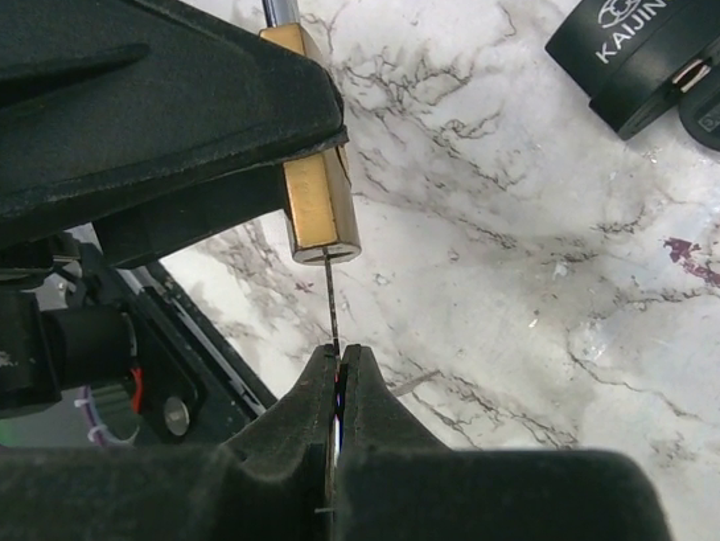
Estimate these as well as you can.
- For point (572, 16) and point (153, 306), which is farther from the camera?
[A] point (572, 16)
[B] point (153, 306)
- [B] point (153, 306)
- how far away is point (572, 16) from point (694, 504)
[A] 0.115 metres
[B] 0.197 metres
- [B] 0.197 metres
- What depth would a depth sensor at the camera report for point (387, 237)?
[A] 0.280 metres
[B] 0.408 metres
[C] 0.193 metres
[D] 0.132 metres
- [A] 0.280 metres
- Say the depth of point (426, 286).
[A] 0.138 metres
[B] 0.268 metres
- [B] 0.268 metres
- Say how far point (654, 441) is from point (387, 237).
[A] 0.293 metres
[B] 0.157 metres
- [B] 0.157 metres
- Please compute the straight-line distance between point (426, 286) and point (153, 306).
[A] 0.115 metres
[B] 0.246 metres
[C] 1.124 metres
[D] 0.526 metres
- [B] 0.246 metres
